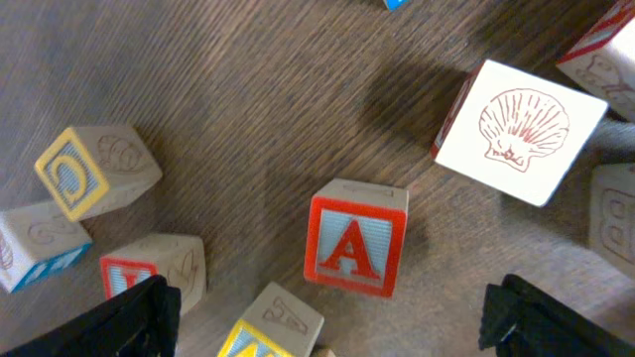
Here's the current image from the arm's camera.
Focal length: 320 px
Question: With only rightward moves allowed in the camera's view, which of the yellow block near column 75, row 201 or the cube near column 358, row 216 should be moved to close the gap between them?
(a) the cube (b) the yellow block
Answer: (b) the yellow block

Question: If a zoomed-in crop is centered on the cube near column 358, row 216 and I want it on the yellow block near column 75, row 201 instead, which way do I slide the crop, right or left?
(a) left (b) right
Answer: (a) left

